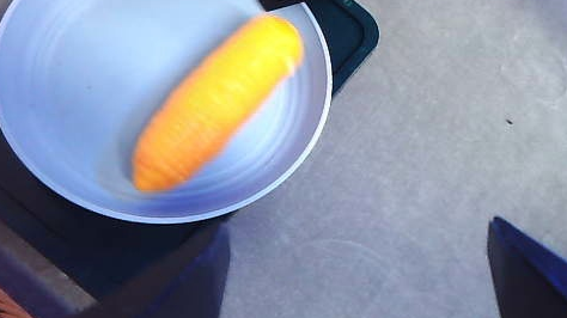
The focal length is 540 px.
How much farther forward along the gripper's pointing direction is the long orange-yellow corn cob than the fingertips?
about 19.9 centimetres
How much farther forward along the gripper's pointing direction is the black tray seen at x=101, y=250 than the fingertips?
about 15.9 centimetres
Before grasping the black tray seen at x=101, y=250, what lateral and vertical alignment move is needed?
left by 15.0 centimetres and down by 11.7 centimetres
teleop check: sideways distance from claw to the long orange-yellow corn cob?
left by 9.3 centimetres
